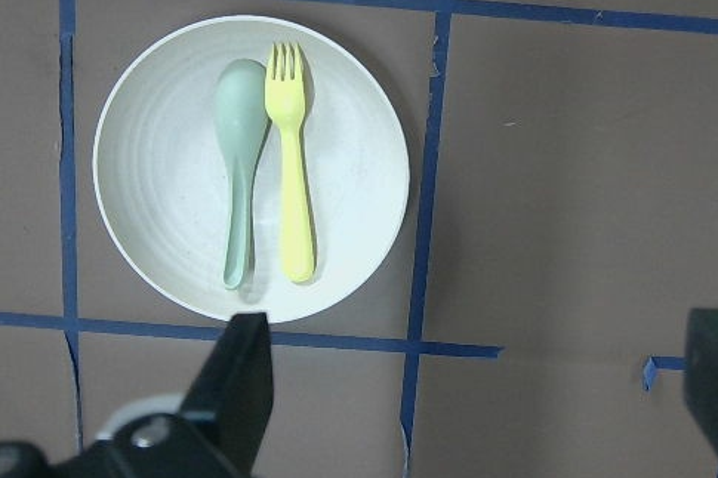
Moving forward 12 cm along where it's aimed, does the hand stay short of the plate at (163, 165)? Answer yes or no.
Yes.
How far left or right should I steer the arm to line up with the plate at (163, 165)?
I'd say 188 mm left.
